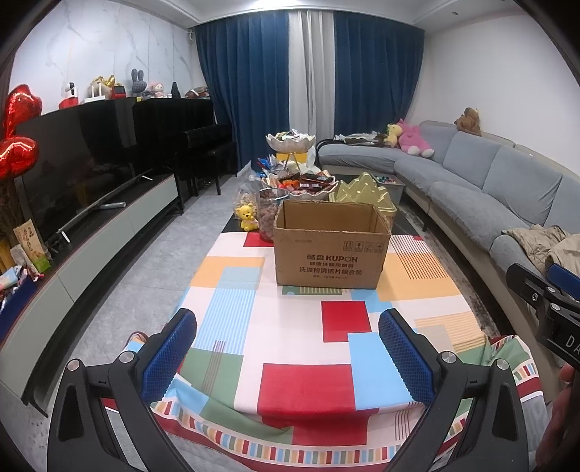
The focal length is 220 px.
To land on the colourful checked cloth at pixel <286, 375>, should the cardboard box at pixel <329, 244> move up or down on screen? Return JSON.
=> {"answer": "down"}
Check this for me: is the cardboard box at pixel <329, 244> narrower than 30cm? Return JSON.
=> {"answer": true}
